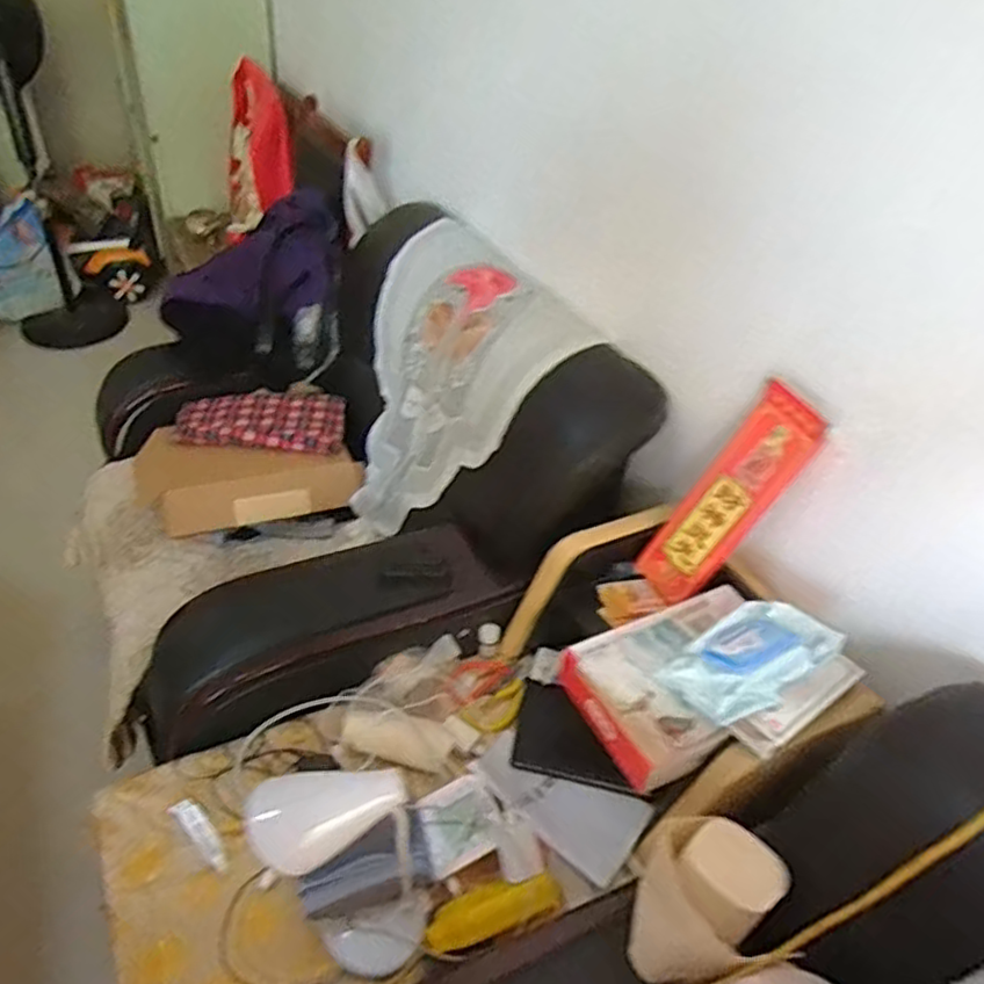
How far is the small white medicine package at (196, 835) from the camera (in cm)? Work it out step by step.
Opposite edges: (178, 802), (227, 867)
Real span ≈ 10.6 cm
Span in pixels = √((227 − 178)² + (867 − 802)²) = 81 px
Focal length ≈ 730 px
Distance = focal length × real span ÷ span in pixels = 730 × 10.6 ÷ 81 = 95.5 cm
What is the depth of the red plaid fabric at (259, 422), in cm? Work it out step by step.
Opposite edges: (178, 413), (344, 424)
Real span ≈ 33.2 cm
Span in pixels = √((344 − 178)² + (424 − 413)²) = 166 px
Distance = focal length × real span ÷ span in pixels = 730 × 33.2 ÷ 166 = 146.0 cm
